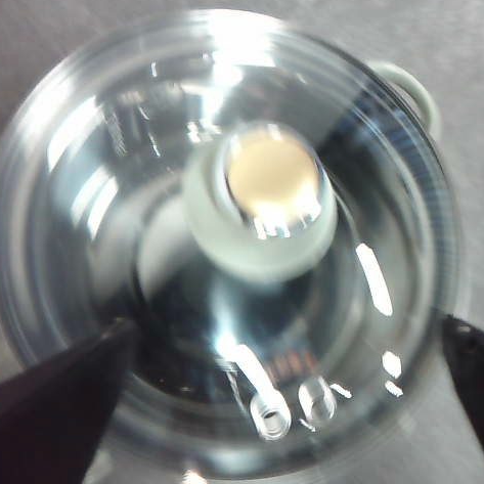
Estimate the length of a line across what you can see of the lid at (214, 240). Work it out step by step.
Physical size: about 24.0 cm
Opposite edges: (2, 139), (430, 344)
Size in the image = sqrt((430 - 2)^2 + (344 - 139)^2) = 475 px
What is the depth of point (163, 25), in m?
0.253
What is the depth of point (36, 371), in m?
0.098
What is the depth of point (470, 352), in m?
0.114
